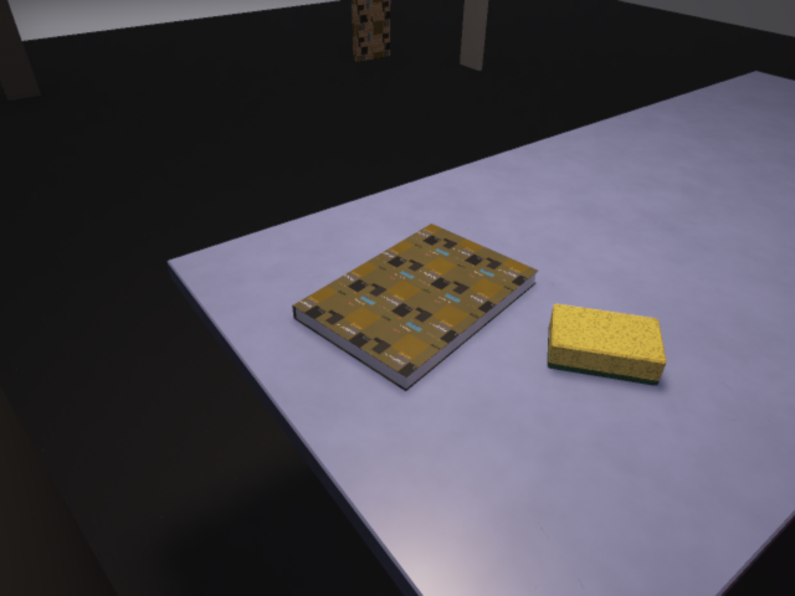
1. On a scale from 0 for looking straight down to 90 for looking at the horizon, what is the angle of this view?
approx. 53°
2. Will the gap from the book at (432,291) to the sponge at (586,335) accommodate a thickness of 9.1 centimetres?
no
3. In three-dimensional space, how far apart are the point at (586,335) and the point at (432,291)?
approx. 16.9 centimetres
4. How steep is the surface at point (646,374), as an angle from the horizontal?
approx. 89°
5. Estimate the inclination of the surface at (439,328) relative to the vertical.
approx. 90°
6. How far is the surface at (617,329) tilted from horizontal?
approx. 0°
